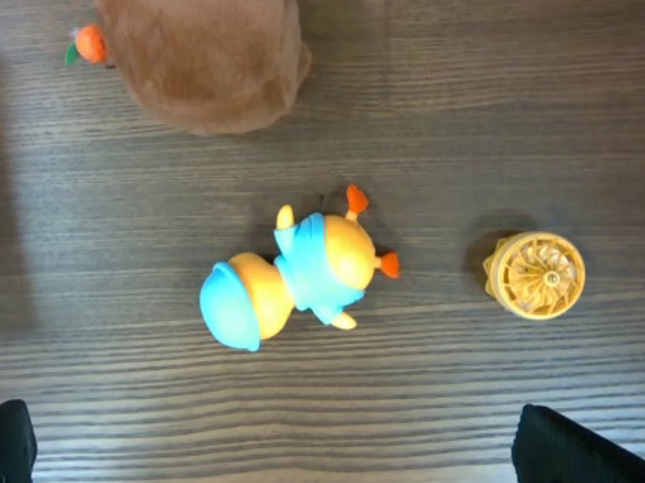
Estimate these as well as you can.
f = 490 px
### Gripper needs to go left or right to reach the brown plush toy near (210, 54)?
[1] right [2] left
2

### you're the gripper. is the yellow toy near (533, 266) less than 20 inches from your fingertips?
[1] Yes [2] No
1

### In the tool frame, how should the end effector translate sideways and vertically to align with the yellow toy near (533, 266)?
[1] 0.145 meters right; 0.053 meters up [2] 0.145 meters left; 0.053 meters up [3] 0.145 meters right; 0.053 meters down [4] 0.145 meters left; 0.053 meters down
3

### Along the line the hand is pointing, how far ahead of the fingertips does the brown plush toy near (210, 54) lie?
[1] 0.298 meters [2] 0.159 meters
2

